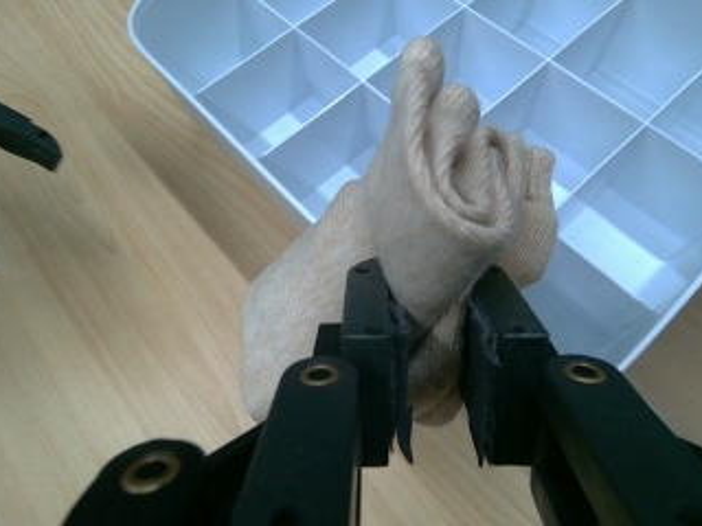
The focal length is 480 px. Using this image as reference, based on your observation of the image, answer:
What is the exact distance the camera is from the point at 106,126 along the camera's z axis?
0.35 meters

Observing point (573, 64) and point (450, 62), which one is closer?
point (573, 64)

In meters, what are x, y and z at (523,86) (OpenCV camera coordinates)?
(0.093, -0.095, 0.249)

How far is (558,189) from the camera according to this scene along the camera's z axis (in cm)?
27.8

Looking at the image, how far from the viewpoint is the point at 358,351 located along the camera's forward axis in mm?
71

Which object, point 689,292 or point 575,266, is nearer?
point 689,292

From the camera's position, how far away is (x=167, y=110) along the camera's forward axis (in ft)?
1.14

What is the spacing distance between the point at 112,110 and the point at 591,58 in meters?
0.33

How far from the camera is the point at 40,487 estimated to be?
0.25m

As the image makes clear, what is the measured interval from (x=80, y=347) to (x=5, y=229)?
0.11m

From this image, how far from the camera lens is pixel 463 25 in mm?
279

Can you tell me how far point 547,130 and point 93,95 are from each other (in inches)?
12.71

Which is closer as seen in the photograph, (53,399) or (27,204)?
(53,399)

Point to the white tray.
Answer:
[685,88]

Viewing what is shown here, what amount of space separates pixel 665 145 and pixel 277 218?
21.5cm

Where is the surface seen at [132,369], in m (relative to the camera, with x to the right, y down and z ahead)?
(-0.121, 0.059, 0.273)

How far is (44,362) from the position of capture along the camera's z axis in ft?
0.93

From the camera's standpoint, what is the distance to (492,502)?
0.724 feet
